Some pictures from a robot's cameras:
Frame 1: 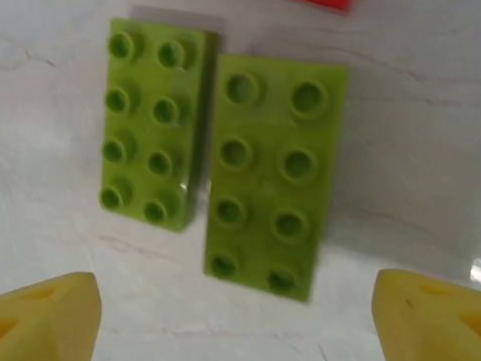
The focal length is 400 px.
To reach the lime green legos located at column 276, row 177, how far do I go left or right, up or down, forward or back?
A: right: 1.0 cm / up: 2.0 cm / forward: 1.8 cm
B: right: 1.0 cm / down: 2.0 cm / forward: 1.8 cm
A
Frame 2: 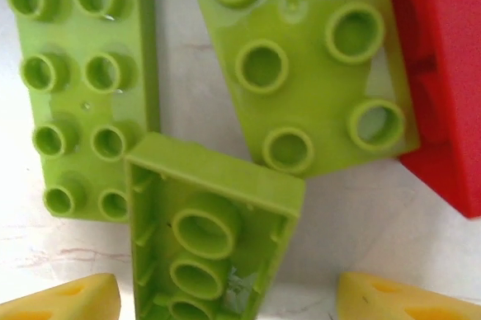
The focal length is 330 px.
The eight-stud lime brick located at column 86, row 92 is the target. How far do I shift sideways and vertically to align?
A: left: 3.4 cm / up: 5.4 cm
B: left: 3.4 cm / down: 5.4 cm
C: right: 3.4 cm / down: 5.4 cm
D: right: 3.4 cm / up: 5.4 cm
A
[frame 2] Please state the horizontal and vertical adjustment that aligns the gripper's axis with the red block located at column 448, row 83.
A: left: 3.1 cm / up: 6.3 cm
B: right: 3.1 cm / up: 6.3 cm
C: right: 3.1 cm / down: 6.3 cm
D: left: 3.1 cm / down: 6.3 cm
B
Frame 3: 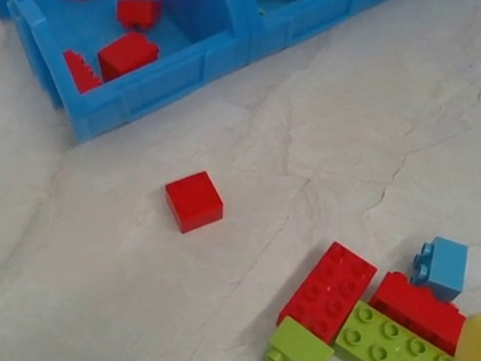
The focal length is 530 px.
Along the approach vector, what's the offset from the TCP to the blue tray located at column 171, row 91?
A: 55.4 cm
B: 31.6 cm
B
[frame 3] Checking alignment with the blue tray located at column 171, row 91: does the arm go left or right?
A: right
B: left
B
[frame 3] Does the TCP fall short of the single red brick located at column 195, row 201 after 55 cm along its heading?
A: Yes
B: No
B
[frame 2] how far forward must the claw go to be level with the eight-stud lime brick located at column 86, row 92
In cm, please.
1.0 cm
